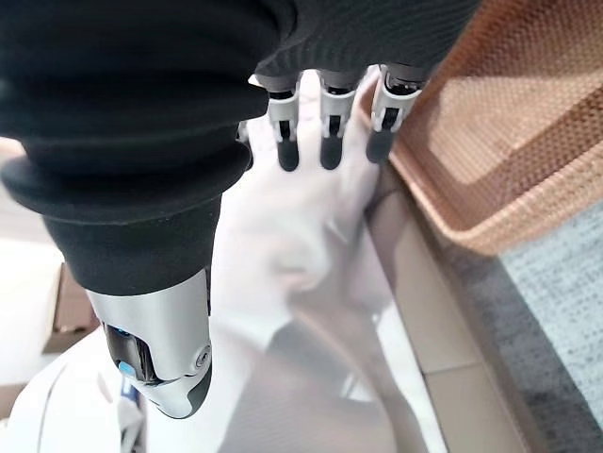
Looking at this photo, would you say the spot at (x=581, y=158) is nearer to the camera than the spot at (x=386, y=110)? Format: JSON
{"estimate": false}
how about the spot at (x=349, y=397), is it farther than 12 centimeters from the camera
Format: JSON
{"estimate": true}
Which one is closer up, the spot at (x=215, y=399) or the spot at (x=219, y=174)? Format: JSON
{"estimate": "spot at (x=219, y=174)"}
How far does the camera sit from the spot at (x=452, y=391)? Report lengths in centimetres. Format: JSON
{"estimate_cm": 30.8}
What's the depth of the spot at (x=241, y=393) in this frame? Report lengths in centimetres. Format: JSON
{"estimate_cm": 28.4}
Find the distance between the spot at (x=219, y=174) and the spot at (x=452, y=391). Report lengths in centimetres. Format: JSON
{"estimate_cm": 34.9}
